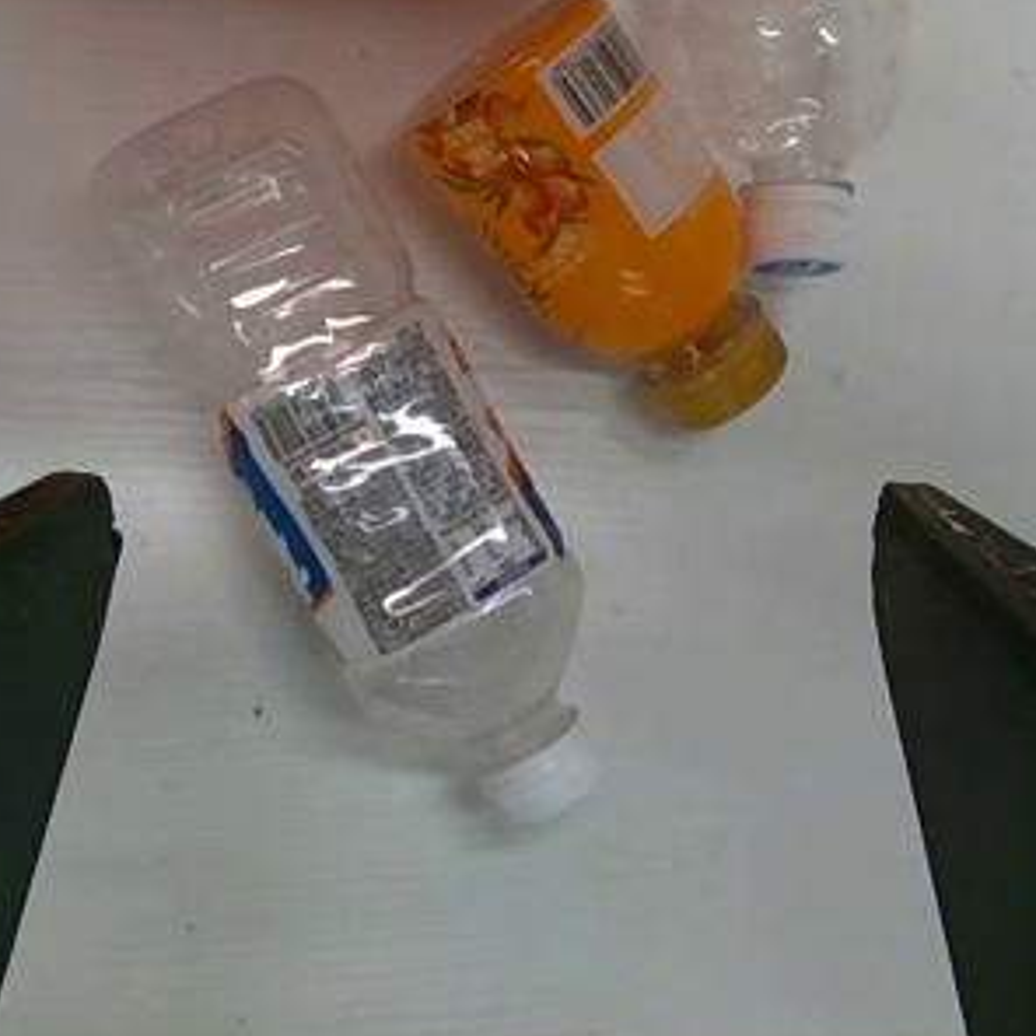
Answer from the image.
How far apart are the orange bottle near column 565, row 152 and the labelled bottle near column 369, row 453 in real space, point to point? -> 8.7 cm
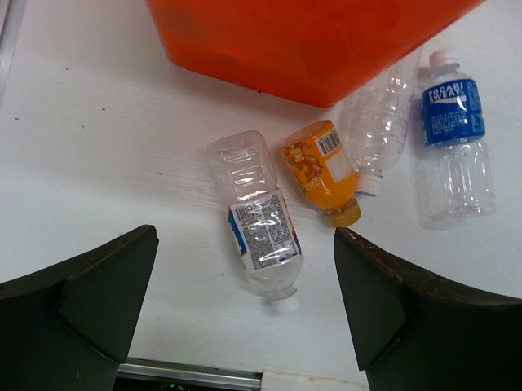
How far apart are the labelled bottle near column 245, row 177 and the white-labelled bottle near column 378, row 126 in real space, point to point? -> 16.7 cm
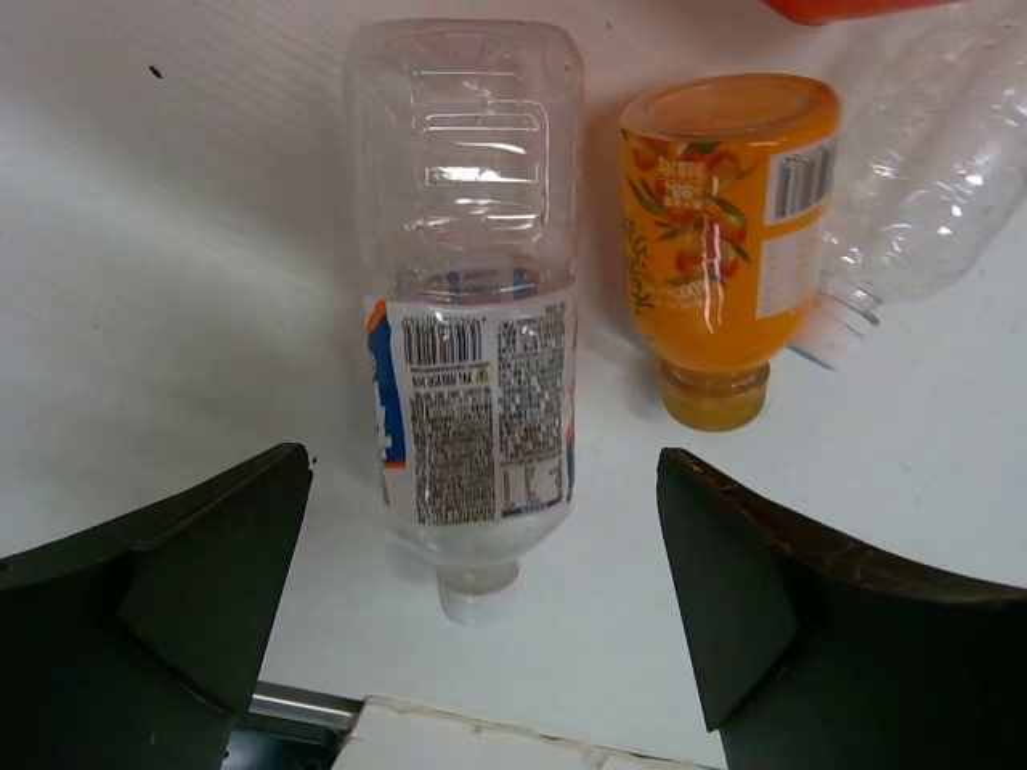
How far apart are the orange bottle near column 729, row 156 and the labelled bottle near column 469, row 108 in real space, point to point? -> 9.1 cm
